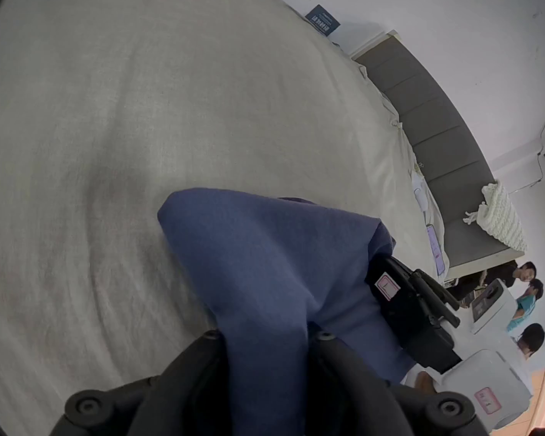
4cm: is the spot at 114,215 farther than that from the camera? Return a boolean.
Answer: true
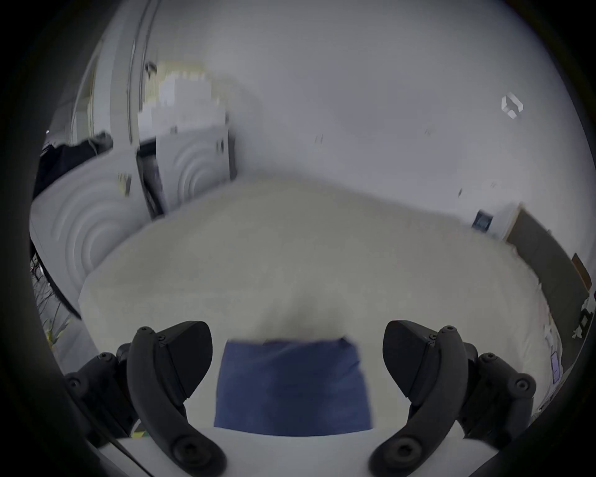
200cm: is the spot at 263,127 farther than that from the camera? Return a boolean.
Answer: false
